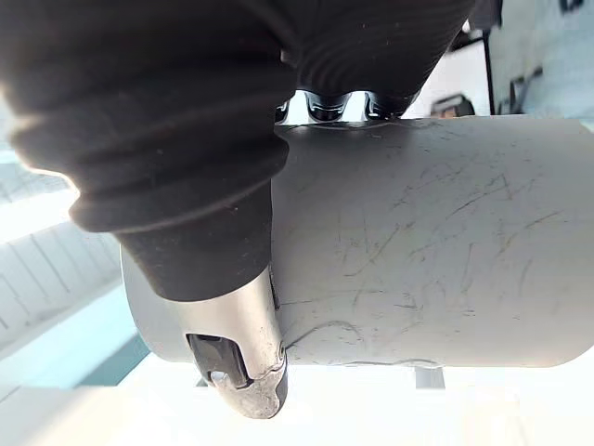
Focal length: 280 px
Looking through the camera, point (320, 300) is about 3 in away.
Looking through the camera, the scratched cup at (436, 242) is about 3 in away.
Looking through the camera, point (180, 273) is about 3 in away.
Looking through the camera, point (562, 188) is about 3 in away.
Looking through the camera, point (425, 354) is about 3 in away.
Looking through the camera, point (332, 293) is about 3 in away.
